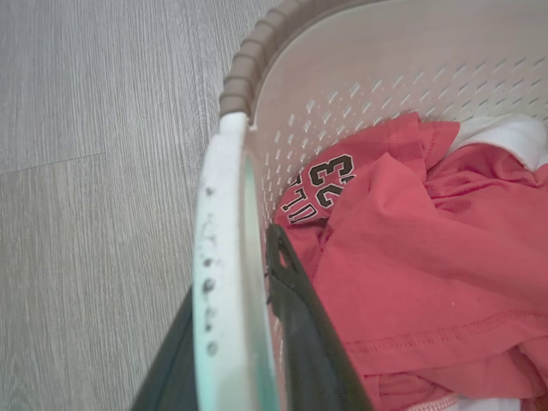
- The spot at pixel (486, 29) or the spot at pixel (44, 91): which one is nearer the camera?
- The spot at pixel (486, 29).
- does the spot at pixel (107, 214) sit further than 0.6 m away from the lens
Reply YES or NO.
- NO.
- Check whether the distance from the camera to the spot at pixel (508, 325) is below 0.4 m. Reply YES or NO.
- YES.
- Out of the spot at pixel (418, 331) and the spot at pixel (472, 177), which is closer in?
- The spot at pixel (418, 331).
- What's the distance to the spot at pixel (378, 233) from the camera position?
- Approximately 0.158 m.
